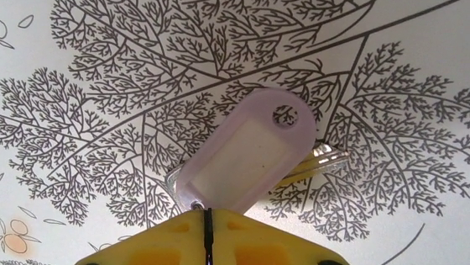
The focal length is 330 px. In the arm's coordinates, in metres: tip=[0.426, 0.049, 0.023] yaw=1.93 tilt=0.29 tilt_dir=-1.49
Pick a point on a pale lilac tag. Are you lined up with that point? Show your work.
Pale lilac tag: at (247, 155)
Where the gripper would land: (214, 208)
Error right in the picture ≈ 0.010 m
Error up in the picture ≈ 0.020 m
Picture right, in the arm's axes = (cos(yaw), sin(yaw)) = (cos(1.93), sin(1.93)) = (-0.352, 0.936)
Picture up, in the arm's axes = (-sin(yaw), cos(yaw)) = (-0.936, -0.352)
Move = error right · picture right + error up · picture up = 0.010 · (-0.352, 0.936) + 0.020 · (-0.936, -0.352) = (-0.022, 0.002) m
Goal = tip + move = (0.426, 0.049) + (-0.022, 0.002) = (0.404, 0.051) m
Distance to move = √((-0.022)² + 0.002²) = 0.022 m
Lined up (within 0.02 m)? 0.022 ≥ 0.02, so no
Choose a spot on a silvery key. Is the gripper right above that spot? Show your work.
Silvery key: at (322, 158)
Where the gripper would land: (214, 208)
Error right in the picture ≈ 0.029 m
Error up in the picture ≈ 0.021 m
Picture right, in the arm's axes = (cos(yaw), sin(yaw)) = (cos(1.93), sin(1.93)) = (-0.352, 0.936)
Picture up, in the arm's axes = (-sin(yaw), cos(yaw)) = (-0.936, -0.352)
Move = error right · picture right + error up · picture up = 0.029 · (-0.352, 0.936) + 0.021 · (-0.936, -0.352) = (-0.030, 0.020) m
Goal = tip + move = (0.426, 0.049) + (-0.030, 0.020) = (0.396, 0.069) m
Distance to move = √((-0.030)² + 0.020²) = 0.036 m
Lined up (within 0.02 m)? 0.036 ≥ 0.02, so no
